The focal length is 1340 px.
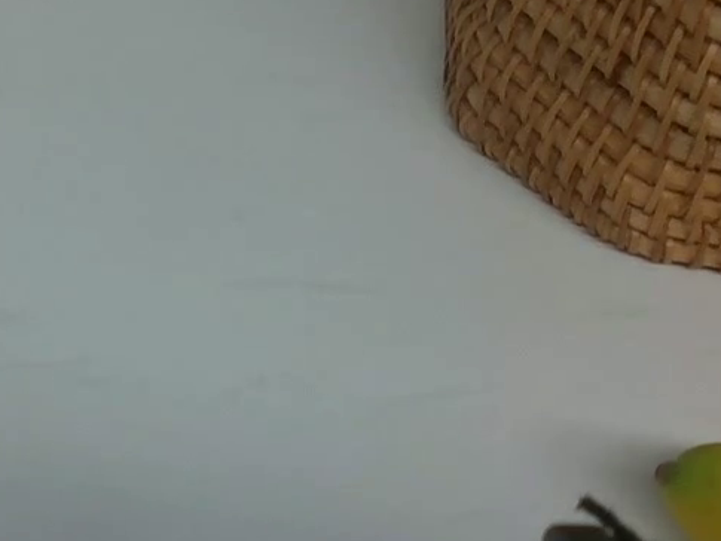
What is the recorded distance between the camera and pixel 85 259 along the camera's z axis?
0.909ft

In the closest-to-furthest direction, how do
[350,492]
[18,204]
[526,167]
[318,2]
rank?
1. [350,492]
2. [18,204]
3. [526,167]
4. [318,2]

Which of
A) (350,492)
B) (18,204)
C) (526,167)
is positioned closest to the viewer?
(350,492)

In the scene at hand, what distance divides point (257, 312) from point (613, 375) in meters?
0.07

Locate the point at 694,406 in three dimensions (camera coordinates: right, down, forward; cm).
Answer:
(6.8, 2.8, 28.5)

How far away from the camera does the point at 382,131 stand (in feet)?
1.07

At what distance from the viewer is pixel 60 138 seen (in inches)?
11.85

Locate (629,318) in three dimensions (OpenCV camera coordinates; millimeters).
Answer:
(58, 11, 300)

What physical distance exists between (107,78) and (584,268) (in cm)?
12.1

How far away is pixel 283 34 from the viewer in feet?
1.14

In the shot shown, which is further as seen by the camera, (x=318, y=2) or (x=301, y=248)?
(x=318, y=2)

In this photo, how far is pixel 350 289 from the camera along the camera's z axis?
287mm

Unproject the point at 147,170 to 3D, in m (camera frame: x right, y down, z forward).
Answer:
(-0.048, -0.023, 0.300)

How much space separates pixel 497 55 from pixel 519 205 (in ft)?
0.12

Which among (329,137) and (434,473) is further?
(329,137)

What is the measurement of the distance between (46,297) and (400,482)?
0.261ft

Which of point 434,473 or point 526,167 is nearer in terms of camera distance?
point 434,473

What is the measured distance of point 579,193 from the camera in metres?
0.31

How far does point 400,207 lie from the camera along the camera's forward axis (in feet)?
1.02

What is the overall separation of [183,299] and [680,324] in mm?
109

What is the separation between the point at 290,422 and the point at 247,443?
0.034 feet

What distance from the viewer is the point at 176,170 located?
0.30 m

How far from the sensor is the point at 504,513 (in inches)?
10.02
